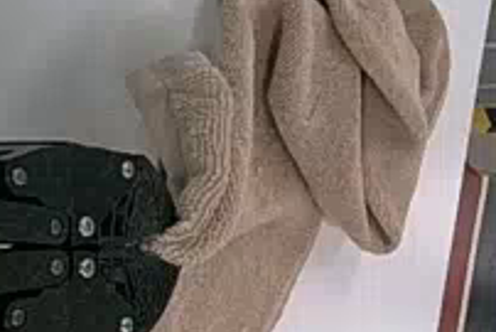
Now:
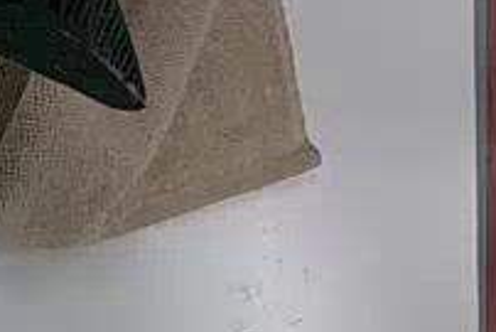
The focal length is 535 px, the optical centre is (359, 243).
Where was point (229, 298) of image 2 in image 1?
out of view
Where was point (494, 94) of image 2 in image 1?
hidden
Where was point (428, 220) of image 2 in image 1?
out of view
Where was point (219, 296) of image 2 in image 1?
out of view
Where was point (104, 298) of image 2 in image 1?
out of view
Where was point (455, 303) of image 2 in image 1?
out of view
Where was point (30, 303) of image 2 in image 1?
out of view
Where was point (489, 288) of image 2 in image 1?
out of view
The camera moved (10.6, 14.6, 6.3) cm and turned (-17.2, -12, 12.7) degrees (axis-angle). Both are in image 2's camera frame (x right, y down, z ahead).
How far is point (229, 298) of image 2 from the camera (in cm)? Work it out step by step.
In image 1: out of view, so can't triangulate
Depth by eye ≈ 35.7 cm
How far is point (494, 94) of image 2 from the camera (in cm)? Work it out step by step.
In image 1: hidden, so can't triangulate
Depth by eye ≈ 225.5 cm
